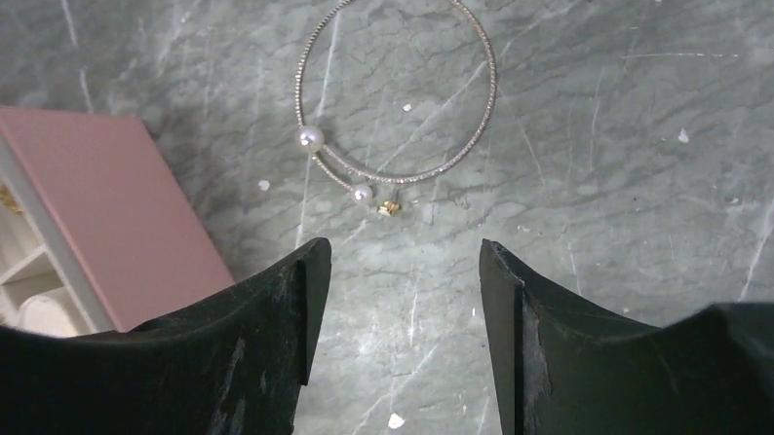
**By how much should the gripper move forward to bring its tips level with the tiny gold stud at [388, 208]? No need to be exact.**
0.06 metres

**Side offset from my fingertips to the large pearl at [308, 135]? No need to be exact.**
Left 0.05 metres

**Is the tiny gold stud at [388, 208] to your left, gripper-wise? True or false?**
True

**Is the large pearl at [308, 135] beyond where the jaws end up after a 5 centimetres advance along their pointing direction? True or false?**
True

